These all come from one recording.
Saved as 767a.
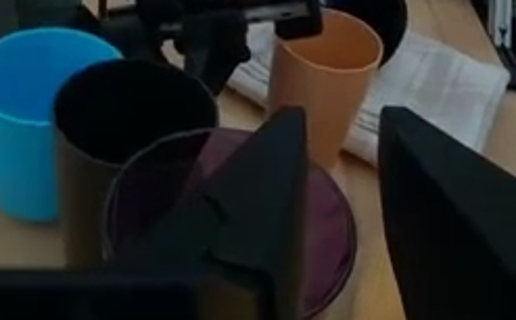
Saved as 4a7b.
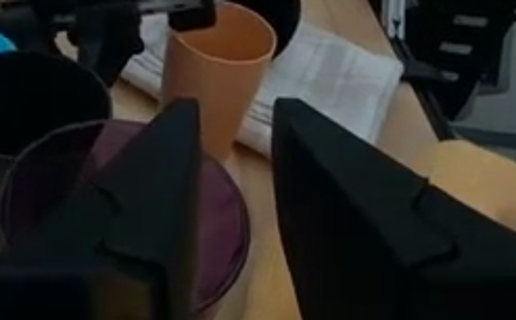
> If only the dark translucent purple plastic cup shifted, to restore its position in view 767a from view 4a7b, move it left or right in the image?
Right
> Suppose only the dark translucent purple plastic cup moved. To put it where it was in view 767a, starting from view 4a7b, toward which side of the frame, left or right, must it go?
Right
